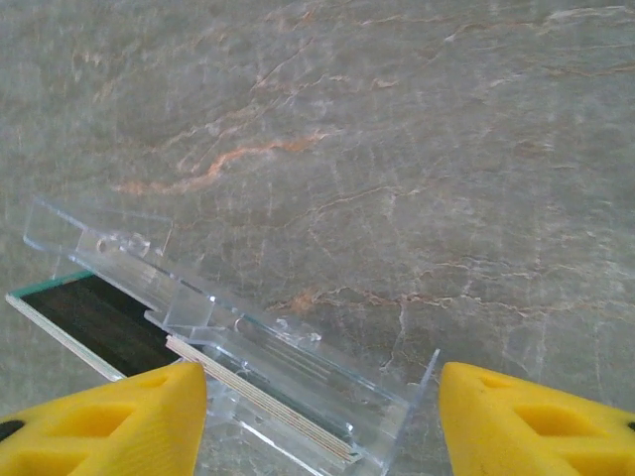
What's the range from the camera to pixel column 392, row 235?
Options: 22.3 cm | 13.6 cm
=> 22.3 cm
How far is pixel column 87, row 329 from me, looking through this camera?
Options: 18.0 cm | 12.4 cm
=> 18.0 cm
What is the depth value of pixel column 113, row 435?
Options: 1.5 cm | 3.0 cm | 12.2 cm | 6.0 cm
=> 6.0 cm
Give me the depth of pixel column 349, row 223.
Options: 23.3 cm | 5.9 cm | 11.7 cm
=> 23.3 cm
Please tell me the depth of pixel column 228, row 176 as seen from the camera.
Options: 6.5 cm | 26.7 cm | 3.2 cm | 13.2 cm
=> 26.7 cm
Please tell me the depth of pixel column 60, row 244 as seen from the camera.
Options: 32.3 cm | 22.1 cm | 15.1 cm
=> 32.3 cm
